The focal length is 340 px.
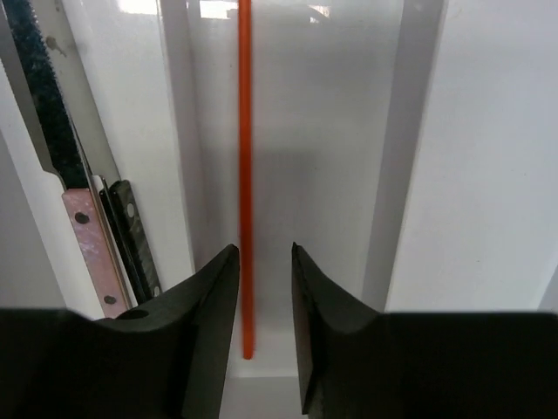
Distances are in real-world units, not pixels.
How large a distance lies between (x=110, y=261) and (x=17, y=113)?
73mm

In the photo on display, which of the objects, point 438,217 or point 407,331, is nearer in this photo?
point 407,331

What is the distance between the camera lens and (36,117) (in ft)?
0.437

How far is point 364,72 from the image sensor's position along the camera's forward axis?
0.131 meters

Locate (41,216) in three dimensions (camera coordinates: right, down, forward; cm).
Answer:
(-10.9, 0.1, 15.5)

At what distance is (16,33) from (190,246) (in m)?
0.104

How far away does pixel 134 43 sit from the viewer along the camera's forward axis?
0.123 metres

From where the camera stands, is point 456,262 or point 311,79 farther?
point 456,262

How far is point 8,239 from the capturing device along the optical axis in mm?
161

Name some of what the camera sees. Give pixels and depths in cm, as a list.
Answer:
- slit apart astride orange chopstick (246, 131): 14.0 cm

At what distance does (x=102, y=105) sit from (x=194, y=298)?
0.304 ft

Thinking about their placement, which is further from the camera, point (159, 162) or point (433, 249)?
point (433, 249)

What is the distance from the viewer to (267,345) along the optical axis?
7.78 inches

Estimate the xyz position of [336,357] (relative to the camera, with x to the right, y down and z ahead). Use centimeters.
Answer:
(0.8, 2.1, 4.9)

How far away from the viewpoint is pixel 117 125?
13.7 centimetres

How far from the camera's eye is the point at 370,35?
125mm

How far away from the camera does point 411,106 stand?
0.451ft

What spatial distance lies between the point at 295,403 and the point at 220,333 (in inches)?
6.21
